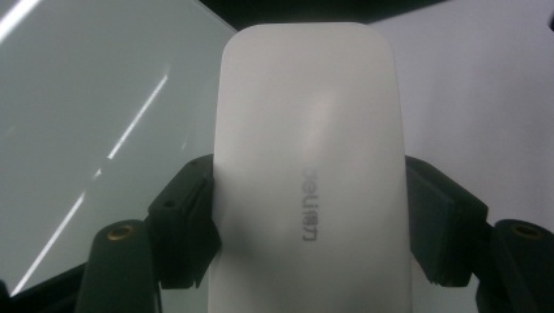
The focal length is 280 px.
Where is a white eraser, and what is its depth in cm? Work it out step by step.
Location: (310, 201)
Edge pixels: (214, 168), (404, 168)
Apparent span = 404 - 214 = 190 px
Real span: about 5.4 cm
Distance from the camera = focal length * real span / apparent span = 280 * 5.4 / 190 = 8.0 cm
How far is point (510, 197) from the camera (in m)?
0.204
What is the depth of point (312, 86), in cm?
8.4
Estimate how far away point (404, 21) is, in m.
0.399
